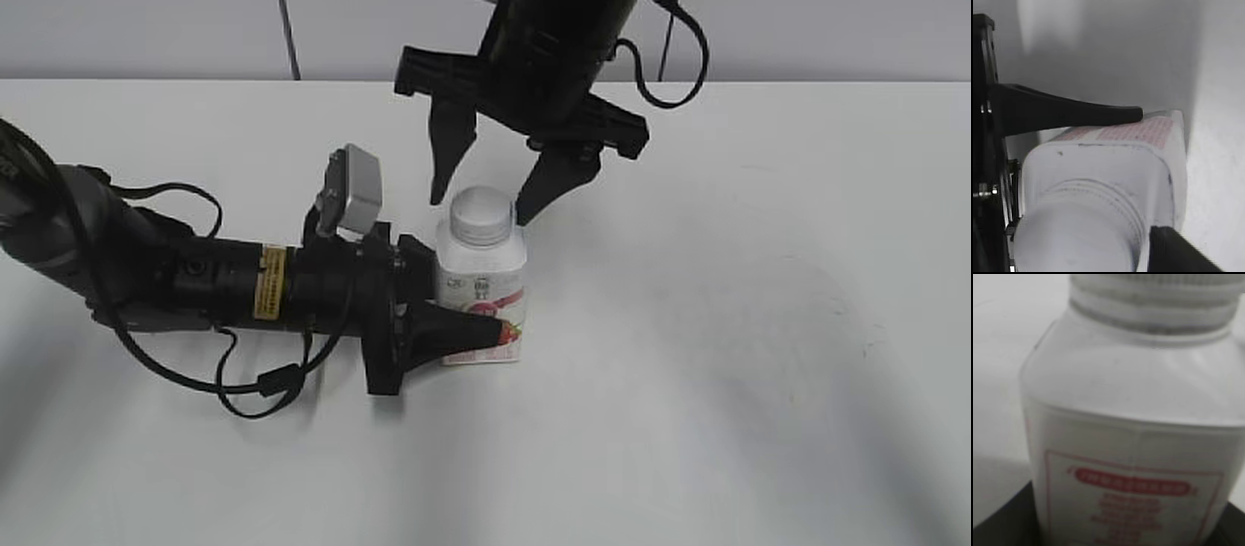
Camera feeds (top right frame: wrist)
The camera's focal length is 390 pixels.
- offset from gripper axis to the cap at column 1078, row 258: 0.4cm right, then 0.0cm down
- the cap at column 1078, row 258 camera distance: 12.1cm
